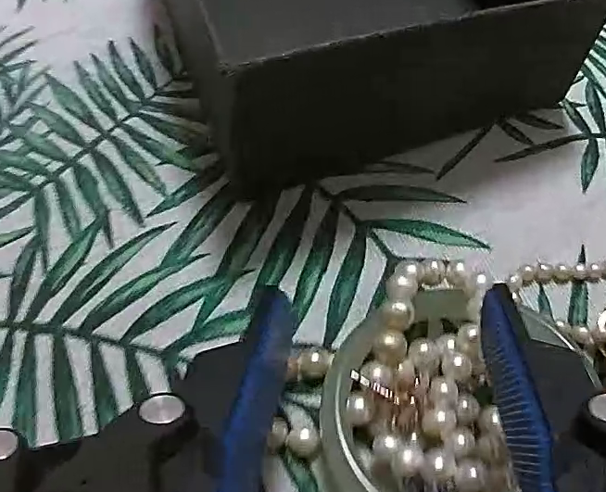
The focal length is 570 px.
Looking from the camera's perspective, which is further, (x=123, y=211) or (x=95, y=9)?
(x=95, y=9)

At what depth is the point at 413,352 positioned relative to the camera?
0.133 meters

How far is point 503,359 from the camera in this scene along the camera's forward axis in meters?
0.098

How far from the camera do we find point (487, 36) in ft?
0.463

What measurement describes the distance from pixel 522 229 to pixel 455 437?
0.077 metres

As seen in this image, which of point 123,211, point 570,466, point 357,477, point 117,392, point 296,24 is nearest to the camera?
point 570,466

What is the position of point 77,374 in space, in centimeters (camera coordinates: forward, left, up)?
(14.3, 6.1, -3.6)

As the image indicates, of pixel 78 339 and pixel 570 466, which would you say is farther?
pixel 78 339

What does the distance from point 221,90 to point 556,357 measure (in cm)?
9.3

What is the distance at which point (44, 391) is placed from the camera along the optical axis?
14.0 cm

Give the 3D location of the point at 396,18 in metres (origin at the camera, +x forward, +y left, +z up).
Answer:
(0.209, -0.036, 0.089)

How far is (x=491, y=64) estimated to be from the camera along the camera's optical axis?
0.153 metres

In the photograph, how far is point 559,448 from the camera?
0.241ft

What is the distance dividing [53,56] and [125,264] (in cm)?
9.6

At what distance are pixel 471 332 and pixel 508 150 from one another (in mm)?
78

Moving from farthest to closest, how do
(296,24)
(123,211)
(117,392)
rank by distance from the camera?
(296,24) → (123,211) → (117,392)

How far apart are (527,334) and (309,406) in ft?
0.209

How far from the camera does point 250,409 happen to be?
3.60 inches

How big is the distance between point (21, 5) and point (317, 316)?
18.4 centimetres

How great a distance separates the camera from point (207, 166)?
17.6cm

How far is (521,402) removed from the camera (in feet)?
0.283

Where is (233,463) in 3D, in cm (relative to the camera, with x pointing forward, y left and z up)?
(8.0, 1.1, -3.2)

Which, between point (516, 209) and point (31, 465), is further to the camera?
point (516, 209)
